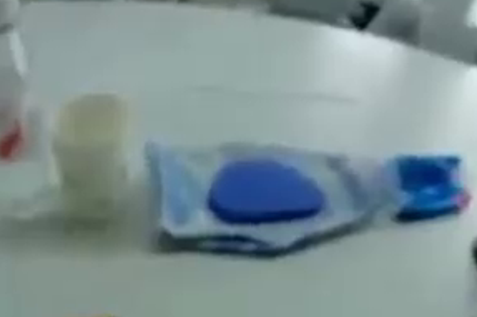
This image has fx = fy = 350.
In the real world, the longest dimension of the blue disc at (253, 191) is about 4.2 inches.
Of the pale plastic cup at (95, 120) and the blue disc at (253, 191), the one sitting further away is the blue disc.
